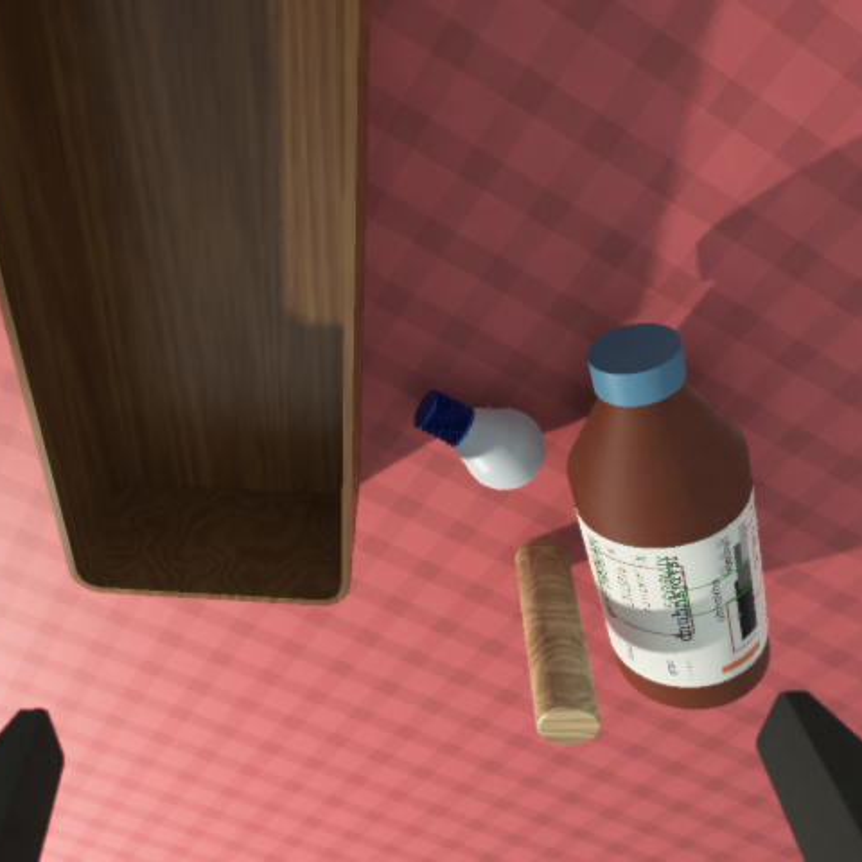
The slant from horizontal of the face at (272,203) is 0°.
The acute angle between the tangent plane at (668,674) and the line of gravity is 67°.
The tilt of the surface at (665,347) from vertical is 1°.
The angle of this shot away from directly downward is 36°.
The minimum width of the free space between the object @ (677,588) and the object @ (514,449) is 0.8 cm.
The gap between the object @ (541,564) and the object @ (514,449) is 4.8 cm.
